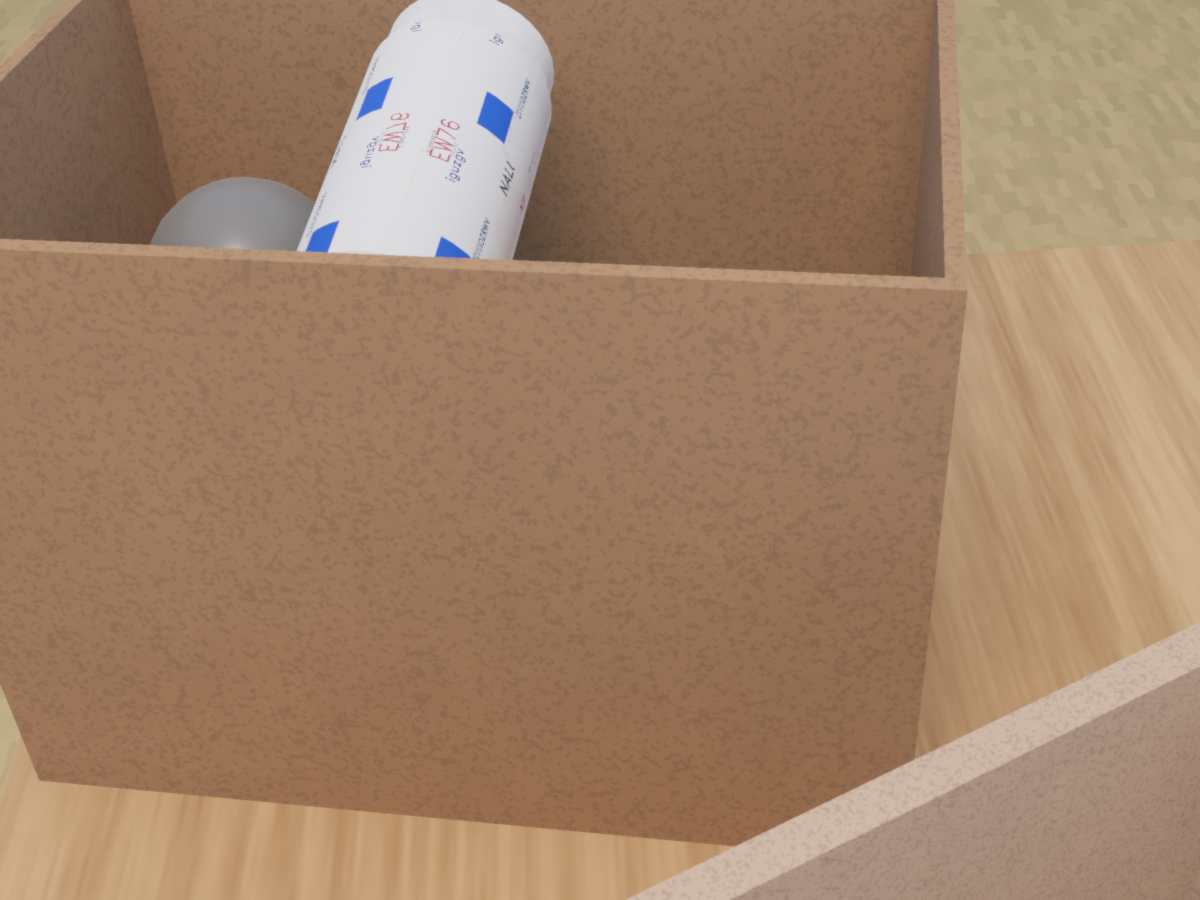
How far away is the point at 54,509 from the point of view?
478mm

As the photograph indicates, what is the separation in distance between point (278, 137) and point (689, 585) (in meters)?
0.27

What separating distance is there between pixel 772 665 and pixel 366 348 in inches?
6.02

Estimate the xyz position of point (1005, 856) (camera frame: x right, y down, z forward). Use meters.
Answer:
(0.090, 0.091, 0.357)

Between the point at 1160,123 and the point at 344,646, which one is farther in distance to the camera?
the point at 1160,123

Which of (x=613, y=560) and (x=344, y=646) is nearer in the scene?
(x=613, y=560)

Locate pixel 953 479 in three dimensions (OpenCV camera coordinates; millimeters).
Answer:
(148, 12, 670)

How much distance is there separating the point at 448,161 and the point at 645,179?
145 mm

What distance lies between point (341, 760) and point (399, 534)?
4.26 inches

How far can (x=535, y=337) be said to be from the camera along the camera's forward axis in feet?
1.35

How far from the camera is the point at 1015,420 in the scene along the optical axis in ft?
2.29

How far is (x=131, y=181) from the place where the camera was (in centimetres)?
59.7

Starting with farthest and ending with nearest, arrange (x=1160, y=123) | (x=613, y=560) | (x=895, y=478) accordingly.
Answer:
(x=1160, y=123) > (x=613, y=560) > (x=895, y=478)

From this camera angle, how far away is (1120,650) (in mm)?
589

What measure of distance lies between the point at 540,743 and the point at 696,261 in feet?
0.68

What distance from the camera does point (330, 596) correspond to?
0.48 meters

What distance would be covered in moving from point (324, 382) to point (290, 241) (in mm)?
92

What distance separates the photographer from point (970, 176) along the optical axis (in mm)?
2564

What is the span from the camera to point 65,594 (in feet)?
1.64

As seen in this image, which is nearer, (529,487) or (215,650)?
(529,487)

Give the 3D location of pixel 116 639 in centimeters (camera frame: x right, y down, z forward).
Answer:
(-15.4, 6.0, 51.1)

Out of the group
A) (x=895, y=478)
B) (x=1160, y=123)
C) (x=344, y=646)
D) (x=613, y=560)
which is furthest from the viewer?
(x=1160, y=123)

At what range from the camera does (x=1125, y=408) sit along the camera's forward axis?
2.304 ft
